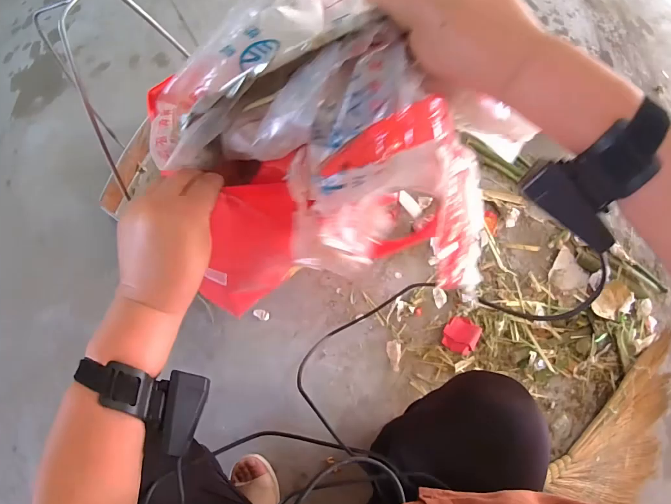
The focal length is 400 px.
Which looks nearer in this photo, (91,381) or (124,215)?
(91,381)

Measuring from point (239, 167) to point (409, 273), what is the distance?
1.458ft

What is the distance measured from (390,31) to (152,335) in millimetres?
282

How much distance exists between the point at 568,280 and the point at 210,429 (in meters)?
0.843

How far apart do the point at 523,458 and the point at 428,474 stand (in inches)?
3.92

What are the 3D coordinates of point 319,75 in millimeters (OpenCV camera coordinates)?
(-11, -119, 249)

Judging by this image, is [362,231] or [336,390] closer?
[362,231]

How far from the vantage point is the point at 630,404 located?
725 millimetres

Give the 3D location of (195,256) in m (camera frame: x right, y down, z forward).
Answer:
(-0.109, 0.002, 0.297)

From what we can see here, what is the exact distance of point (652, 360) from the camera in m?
0.746

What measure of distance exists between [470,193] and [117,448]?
12.34 inches

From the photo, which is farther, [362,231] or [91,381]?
[362,231]

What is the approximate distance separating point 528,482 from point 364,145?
0.369 metres

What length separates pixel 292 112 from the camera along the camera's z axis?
0.266 m

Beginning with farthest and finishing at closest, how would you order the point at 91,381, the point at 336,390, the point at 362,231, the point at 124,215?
the point at 336,390 → the point at 362,231 → the point at 124,215 → the point at 91,381

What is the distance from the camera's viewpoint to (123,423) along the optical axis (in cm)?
23.6

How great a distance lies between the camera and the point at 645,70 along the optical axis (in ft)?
3.308

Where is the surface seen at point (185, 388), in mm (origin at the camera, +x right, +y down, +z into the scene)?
(-117, 102, 277)

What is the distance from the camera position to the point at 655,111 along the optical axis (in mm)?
161

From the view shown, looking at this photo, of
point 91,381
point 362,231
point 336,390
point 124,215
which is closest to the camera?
point 91,381

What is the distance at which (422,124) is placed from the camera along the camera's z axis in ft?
0.831

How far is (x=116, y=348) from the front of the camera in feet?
0.840

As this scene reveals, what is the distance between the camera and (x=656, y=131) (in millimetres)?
159
